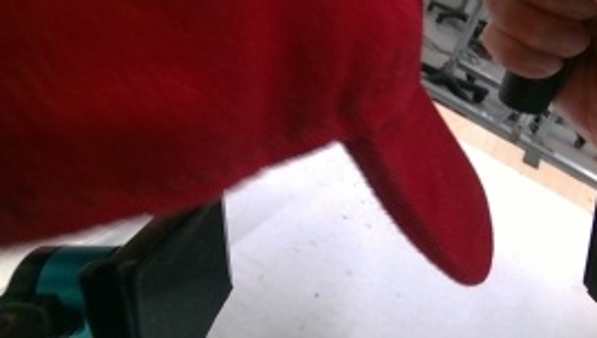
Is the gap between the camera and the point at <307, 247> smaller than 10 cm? No
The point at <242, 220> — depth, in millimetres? Approx. 337 mm
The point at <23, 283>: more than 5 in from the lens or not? No
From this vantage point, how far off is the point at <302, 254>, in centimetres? Approx. 32.5 cm
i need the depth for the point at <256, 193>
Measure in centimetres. Approx. 36.5 cm
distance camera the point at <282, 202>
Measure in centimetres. Approx. 36.3 cm
